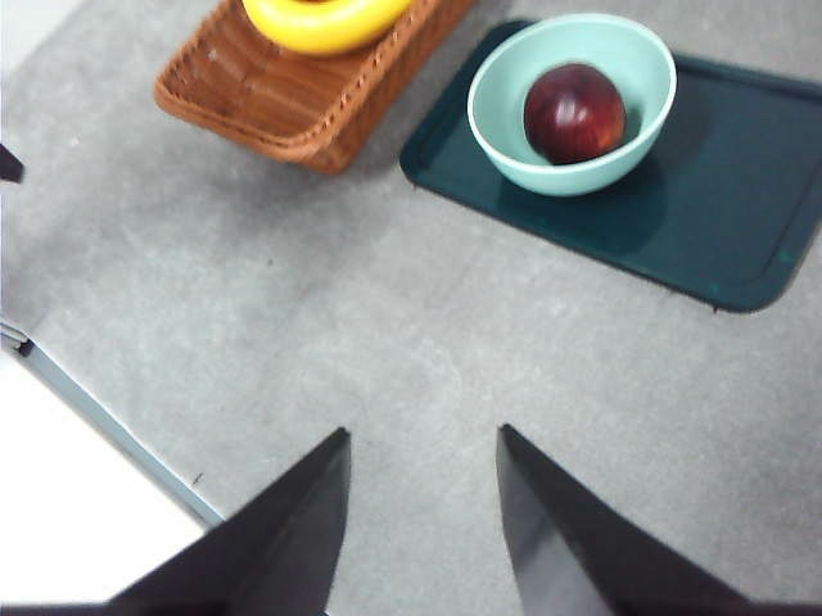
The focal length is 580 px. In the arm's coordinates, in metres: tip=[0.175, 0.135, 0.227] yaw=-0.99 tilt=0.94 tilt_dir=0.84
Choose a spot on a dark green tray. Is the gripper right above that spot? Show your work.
Dark green tray: pixel (714, 218)
Where the gripper would land: (555, 563)
Offset right in the image ≈ 0.114 m
Offset up in the image ≈ 0.184 m
Image right, in the arm's axes = (cos(yaw), sin(yaw)) = (cos(-0.99), sin(-0.99)) = (0.549, -0.836)
Image up, in the arm's axes = (-sin(yaw), cos(yaw)) = (0.836, 0.549)
Move = offset right × image right + offset up × image up = 0.114 × (0.549, -0.836) + 0.184 × (0.836, 0.549) = (0.216, 0.006) m
New position = tip + move = (0.175, 0.135) + (0.216, 0.006) = (0.391, 0.141) m
Distance to move = √(0.216² + 0.006²) = 0.216 m
Lined up (within 0.02 m)? 0.216 ≥ 0.02, so no
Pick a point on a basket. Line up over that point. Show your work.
Basket: pixel (303, 109)
Where the gripper would land: (555, 563)
Offset right in the image ≈ -0.166 m
Offset up in the image ≈ 0.348 m
Image right, in the arm's axes = (cos(yaw), sin(yaw)) = (cos(-0.99), sin(-0.99)) = (0.549, -0.836)
Image up, in the arm's axes = (-sin(yaw), cos(yaw)) = (0.836, 0.549)
Move = offset right × image right + offset up × image up = -0.166 × (0.549, -0.836) + 0.348 × (0.836, 0.549) = (0.200, 0.330) m
New position = tip + move = (0.175, 0.135) + (0.200, 0.330) = (0.375, 0.465) m
Distance to move = √(0.200² + 0.330²) = 0.386 m
Lined up already (within 0.02 m)? 0.386 ≥ 0.02, so no
